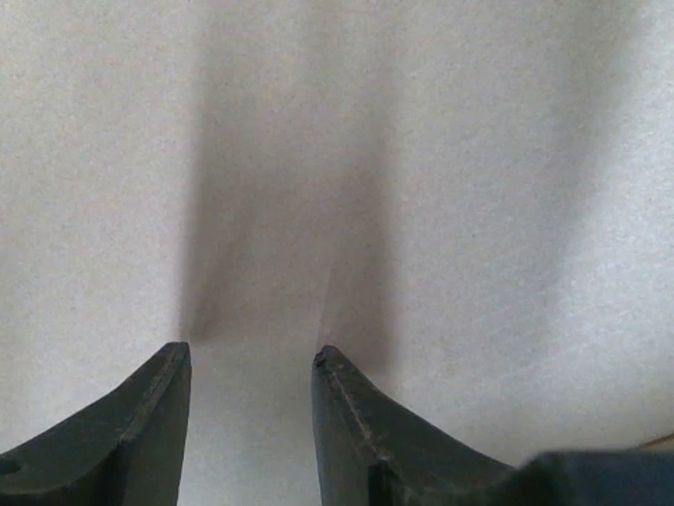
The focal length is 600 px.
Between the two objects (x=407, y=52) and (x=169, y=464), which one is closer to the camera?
(x=169, y=464)

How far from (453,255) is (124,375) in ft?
0.296

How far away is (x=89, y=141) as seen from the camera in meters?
0.144

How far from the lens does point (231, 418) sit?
0.510ft

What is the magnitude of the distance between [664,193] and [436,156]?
0.159 feet

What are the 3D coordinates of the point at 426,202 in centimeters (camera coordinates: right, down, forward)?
(2.0, -1.1, 14.2)

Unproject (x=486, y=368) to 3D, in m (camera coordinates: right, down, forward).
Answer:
(0.035, 0.028, 0.149)

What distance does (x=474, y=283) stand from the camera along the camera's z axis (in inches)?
5.71

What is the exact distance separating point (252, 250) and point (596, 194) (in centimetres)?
7.8

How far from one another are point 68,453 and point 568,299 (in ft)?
0.370

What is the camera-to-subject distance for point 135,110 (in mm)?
142

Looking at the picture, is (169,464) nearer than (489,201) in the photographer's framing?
Yes

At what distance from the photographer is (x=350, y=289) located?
147 mm

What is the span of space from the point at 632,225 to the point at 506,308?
32 millimetres

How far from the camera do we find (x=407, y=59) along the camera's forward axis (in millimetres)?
137

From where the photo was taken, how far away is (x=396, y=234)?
14.4 centimetres

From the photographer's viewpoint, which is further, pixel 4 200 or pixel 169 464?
pixel 4 200

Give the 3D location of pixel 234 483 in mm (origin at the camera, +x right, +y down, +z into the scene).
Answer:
(-28, 63, 159)

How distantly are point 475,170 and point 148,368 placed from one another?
8.4 centimetres

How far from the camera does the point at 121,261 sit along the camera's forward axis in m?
0.149

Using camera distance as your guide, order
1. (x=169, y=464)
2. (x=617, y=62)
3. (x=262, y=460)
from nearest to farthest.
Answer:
(x=169, y=464), (x=617, y=62), (x=262, y=460)

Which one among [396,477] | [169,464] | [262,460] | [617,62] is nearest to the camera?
[396,477]

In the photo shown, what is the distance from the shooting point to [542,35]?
13.4 centimetres
